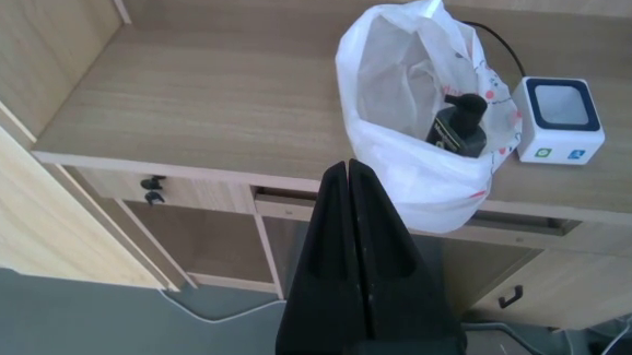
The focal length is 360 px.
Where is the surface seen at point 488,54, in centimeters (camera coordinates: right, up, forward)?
(30.8, 22.2, 65.3)

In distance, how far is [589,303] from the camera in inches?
31.99

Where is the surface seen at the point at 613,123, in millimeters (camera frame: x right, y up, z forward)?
(468, 84, 571)

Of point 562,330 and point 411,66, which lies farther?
point 562,330

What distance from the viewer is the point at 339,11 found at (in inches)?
29.34

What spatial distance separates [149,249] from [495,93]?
79.9 cm

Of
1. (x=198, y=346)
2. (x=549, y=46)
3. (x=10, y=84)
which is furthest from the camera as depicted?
(x=198, y=346)

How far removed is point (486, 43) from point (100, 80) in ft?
2.25

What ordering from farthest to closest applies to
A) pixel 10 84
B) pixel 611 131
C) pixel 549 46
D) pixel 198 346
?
pixel 198 346 → pixel 549 46 → pixel 611 131 → pixel 10 84

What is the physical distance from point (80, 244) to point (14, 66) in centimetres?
44.1

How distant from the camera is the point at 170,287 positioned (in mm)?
1059

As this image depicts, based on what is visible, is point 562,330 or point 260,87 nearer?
point 260,87

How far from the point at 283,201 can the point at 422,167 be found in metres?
0.25

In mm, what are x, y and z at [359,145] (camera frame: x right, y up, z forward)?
(54, 40, 459)

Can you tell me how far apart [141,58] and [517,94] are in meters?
0.62

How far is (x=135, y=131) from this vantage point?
1.754 ft

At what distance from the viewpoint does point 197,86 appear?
1.947ft

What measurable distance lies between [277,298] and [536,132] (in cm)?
86.6

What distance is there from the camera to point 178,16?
71.9cm

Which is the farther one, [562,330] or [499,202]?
[562,330]

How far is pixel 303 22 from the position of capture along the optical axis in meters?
0.72

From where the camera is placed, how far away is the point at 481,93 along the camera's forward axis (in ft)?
1.76

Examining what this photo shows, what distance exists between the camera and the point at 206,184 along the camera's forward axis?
556 millimetres
